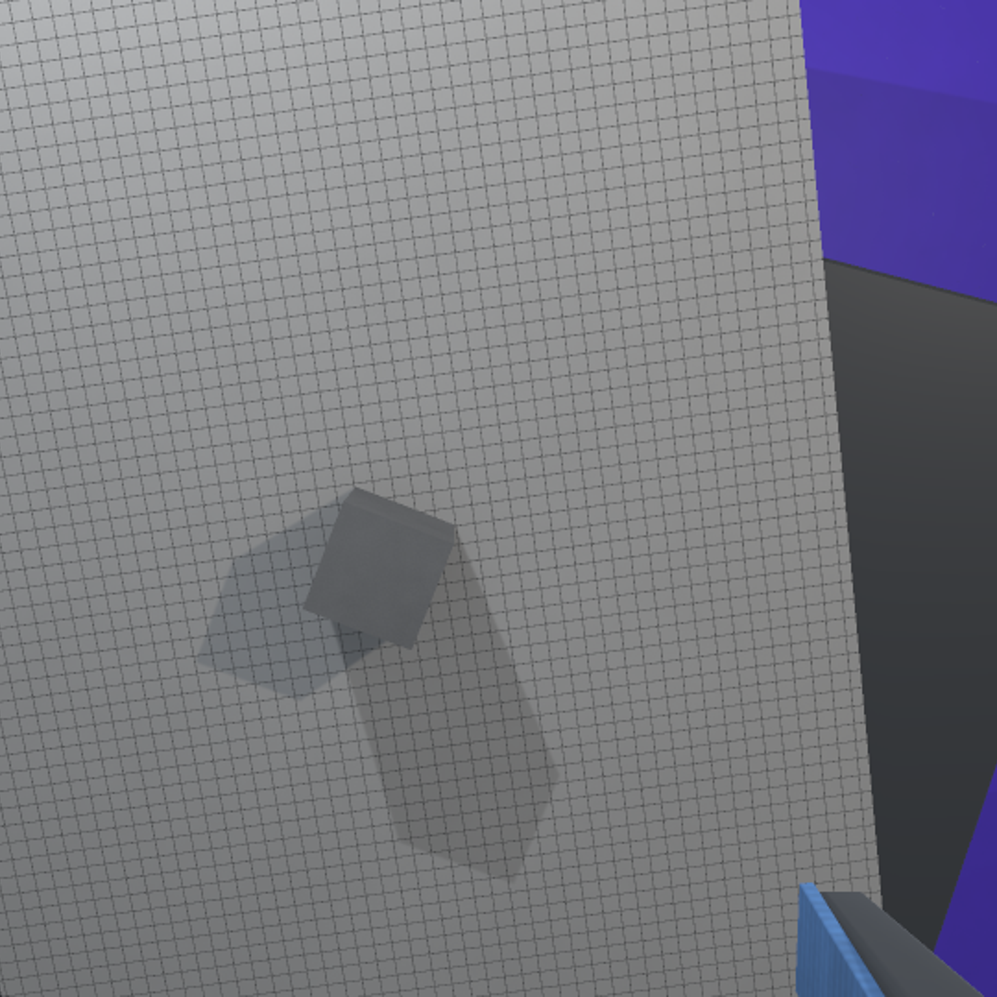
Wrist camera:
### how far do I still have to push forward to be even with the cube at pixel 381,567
29.4 centimetres

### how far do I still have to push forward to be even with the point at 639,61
34.5 centimetres

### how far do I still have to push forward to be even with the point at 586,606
34.3 centimetres

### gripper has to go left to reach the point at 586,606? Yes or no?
no

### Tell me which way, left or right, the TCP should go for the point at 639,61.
right

